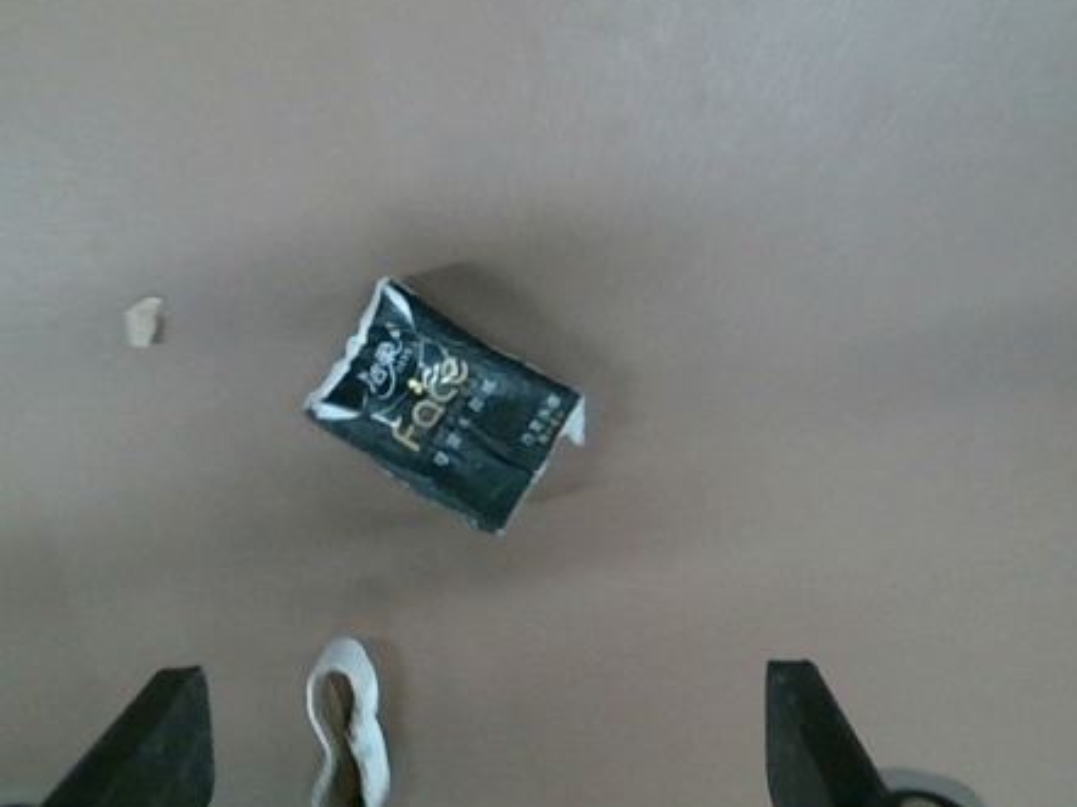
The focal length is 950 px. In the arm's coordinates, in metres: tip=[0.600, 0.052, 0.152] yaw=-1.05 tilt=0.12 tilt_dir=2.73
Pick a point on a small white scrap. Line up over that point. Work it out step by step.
Small white scrap: at (142, 320)
Going straight down, the gripper lands at: (554, 445)
Offset right in the image ≈ -0.143 m
Offset up in the image ≈ 0.036 m
Image right, in the arm's axes = (cos(yaw), sin(yaw)) = (cos(-1.05), sin(-1.05)) = (0.498, -0.867)
Image up, in the arm's axes = (-sin(yaw), cos(yaw)) = (0.867, 0.498)
Move = offset right × image right + offset up × image up = -0.143 × (0.498, -0.867) + 0.036 × (0.867, 0.498) = (-0.040, 0.142) m
Target = tip + move = (0.600, 0.052) + (-0.040, 0.142) = (0.560, 0.194) m
Distance to move = √((-0.040)² + 0.142²) = 0.148 m
Lined up before moving (within 0.02 m)? 0.148 ≥ 0.02, so no
